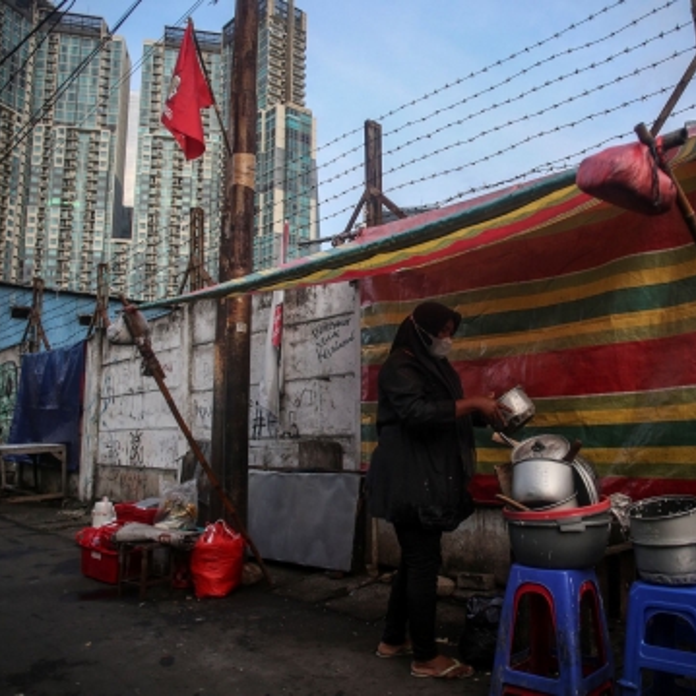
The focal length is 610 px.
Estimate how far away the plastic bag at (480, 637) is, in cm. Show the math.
Edges: (487, 595), (476, 669)
Real span: about 36.9 cm
Span in the image = sqrt((487 - 476)^2 + (669 - 595)^2) = 75 px
Depth = focal length * real span / span in the image = 610 * 36.9 / 75 = 300.1 cm
